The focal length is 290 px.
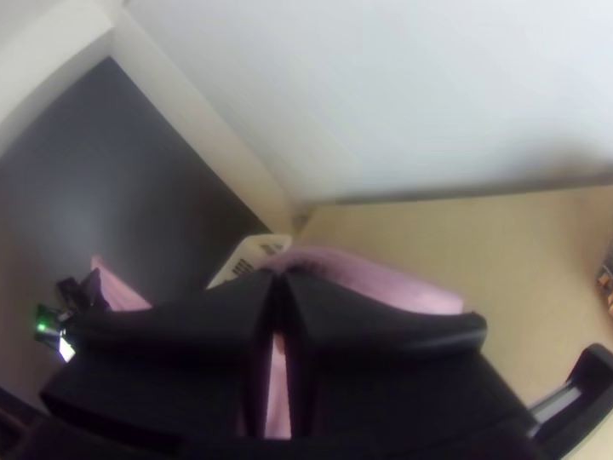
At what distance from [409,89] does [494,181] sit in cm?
36.1

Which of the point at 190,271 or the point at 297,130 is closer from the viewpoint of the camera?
the point at 297,130

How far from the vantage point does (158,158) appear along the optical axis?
5.207 ft

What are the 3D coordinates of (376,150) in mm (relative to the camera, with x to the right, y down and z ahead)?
(228, -250, 895)

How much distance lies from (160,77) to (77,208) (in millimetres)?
896

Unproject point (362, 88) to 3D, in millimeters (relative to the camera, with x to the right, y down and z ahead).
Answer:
(161, -385, 728)

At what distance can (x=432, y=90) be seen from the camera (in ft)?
2.013

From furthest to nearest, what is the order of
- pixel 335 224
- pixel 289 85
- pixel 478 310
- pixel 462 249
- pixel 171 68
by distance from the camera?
pixel 171 68, pixel 335 224, pixel 289 85, pixel 462 249, pixel 478 310

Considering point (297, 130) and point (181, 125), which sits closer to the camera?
point (297, 130)

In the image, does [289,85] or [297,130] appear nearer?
[289,85]

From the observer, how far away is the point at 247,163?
57.43 inches

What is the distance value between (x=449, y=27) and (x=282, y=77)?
56.0cm

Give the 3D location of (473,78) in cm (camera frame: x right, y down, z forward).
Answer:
(39.3, -32.8, 52.3)

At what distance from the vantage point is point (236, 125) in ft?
4.016

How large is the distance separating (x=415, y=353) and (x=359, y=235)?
2.720 feet

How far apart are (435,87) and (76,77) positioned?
179.8 cm

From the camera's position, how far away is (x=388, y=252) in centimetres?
73.8

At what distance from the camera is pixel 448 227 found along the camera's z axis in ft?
2.158

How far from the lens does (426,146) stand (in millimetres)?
767

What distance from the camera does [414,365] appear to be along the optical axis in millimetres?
42

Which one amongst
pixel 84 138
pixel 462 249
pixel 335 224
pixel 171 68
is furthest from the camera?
pixel 84 138

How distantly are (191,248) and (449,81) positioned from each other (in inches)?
65.40

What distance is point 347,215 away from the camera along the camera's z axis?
96.9cm
